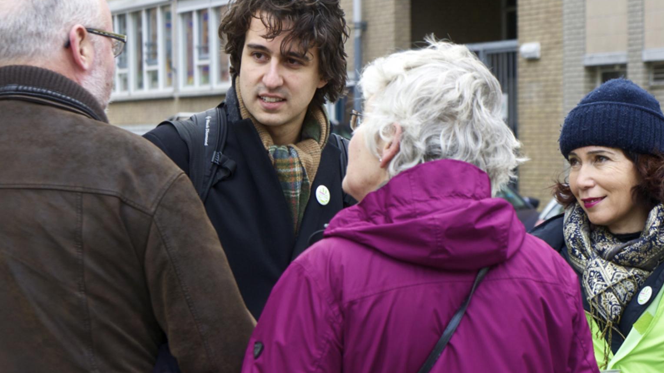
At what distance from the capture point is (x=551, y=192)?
3.28 metres

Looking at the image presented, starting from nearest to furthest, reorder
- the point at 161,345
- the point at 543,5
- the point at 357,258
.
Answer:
1. the point at 357,258
2. the point at 161,345
3. the point at 543,5

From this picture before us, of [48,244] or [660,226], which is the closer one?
[48,244]

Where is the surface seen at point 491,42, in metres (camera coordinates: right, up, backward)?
(3.12, 2.82, -18.17)

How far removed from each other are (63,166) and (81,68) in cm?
30

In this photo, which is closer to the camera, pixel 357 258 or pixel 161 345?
pixel 357 258

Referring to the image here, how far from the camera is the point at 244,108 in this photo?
3175 millimetres

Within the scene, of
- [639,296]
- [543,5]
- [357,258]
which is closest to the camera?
[357,258]

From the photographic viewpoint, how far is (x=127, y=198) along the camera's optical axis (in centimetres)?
214

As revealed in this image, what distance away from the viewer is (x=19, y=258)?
2113 millimetres

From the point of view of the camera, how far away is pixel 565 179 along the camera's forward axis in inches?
128

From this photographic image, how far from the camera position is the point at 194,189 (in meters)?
2.25

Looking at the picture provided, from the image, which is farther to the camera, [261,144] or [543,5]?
[543,5]

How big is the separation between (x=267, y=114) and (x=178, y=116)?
34.3 feet

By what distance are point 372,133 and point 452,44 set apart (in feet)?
1.22

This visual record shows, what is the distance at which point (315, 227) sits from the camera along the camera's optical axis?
10.2 feet

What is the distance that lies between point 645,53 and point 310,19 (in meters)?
10.4

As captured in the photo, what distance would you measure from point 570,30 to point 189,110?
11.1 meters

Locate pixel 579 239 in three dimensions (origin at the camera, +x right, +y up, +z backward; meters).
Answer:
(0.78, -0.17, -2.92)

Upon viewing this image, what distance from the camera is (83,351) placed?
214 cm

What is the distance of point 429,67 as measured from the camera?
208 cm

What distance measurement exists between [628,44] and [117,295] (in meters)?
11.7

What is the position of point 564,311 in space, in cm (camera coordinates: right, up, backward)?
(50, -27, -202)
